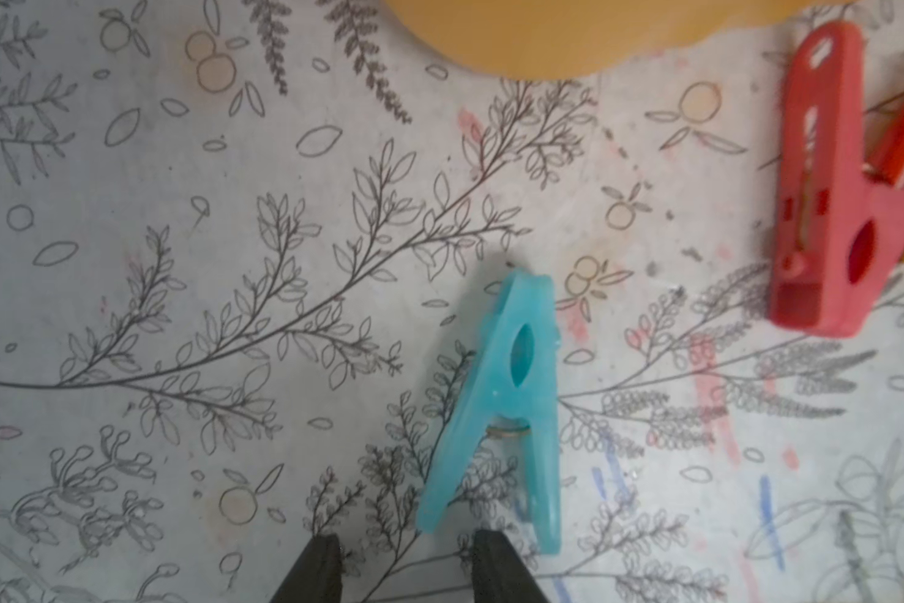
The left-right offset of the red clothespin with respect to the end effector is 8 centimeters right.
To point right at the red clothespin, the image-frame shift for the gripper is up.
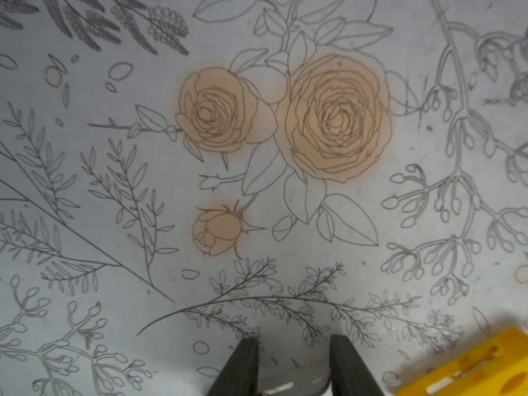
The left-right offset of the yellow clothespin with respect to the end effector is 7 centimeters right.
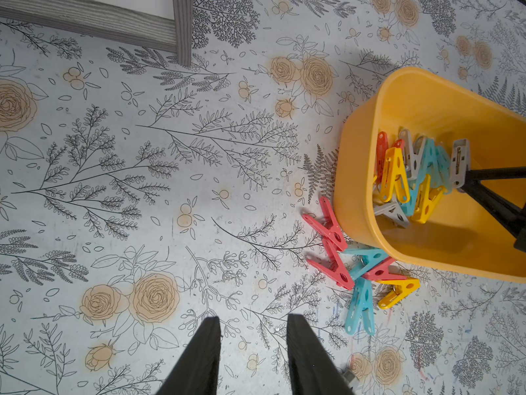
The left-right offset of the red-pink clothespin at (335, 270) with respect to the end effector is 9 centimeters right.
